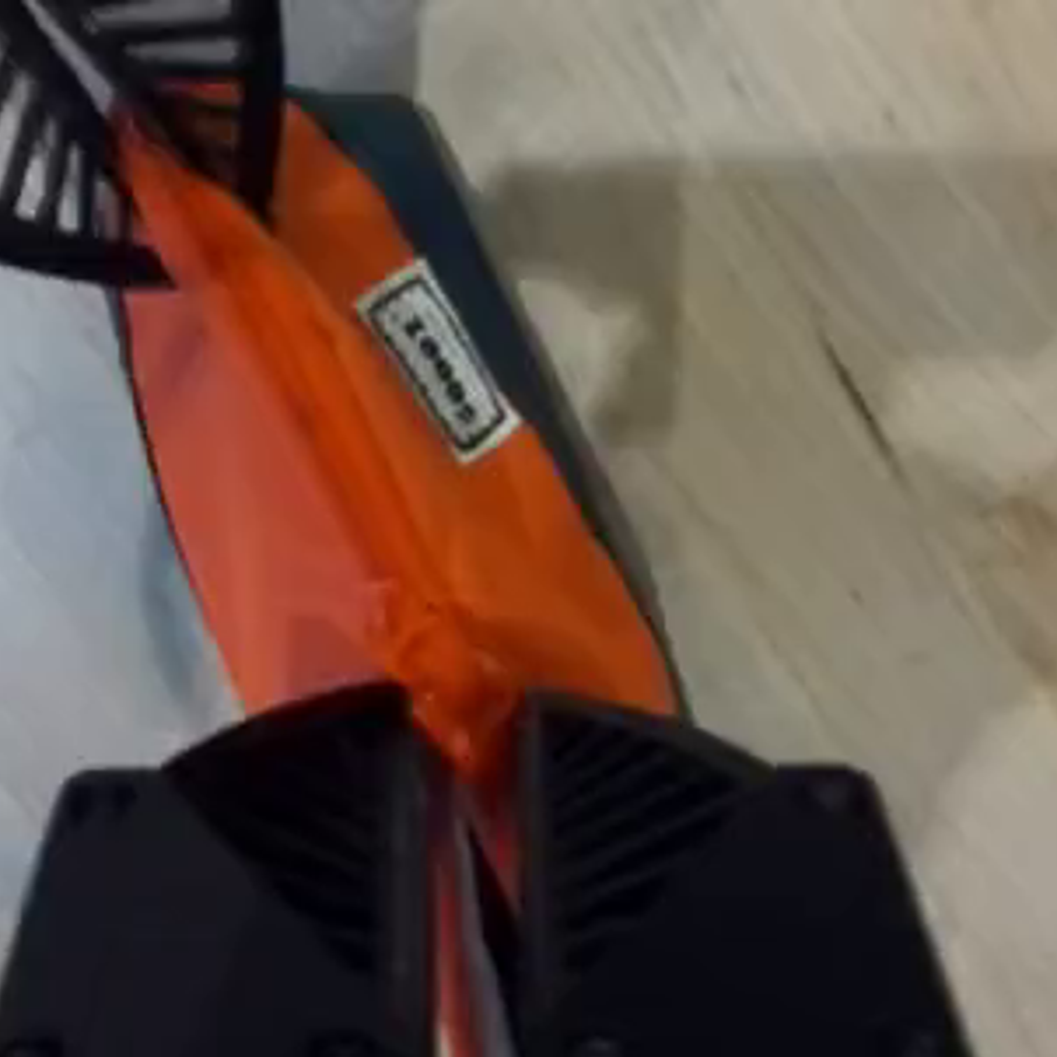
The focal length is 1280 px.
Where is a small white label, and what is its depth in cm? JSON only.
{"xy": [407, 309], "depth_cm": 23.7}
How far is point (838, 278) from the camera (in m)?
0.27
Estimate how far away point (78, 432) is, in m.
0.30
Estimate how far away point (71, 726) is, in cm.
32.2
